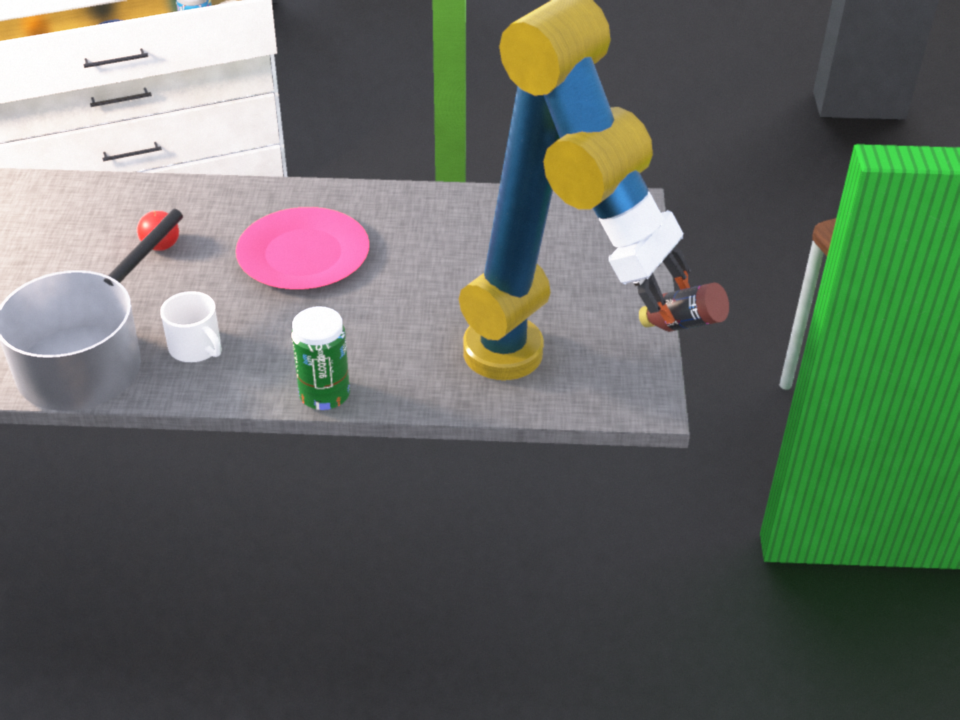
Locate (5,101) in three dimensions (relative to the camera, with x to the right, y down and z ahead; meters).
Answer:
(-1.106, -0.603, 3.050)

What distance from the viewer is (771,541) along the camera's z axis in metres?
2.65

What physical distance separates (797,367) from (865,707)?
930 millimetres

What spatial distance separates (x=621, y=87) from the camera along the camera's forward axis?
4.05 m

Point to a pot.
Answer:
(74,326)

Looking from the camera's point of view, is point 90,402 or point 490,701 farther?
point 490,701

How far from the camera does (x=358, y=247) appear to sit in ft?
7.47

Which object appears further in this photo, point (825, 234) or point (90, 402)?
point (825, 234)

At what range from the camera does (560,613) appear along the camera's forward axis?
8.533ft

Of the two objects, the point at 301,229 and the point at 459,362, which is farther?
the point at 301,229

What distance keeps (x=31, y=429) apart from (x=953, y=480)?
1975 millimetres

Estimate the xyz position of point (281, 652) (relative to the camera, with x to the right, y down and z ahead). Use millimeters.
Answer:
(-384, 565, 2527)

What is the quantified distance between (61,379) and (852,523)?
1543mm

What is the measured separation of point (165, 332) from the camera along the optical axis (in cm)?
206.3

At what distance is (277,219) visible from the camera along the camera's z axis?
7.658 ft

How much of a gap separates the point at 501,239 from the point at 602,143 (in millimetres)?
292

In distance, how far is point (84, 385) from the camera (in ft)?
6.46

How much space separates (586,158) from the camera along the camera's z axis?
163.3cm

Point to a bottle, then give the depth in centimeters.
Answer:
(690,308), 172.8 centimeters
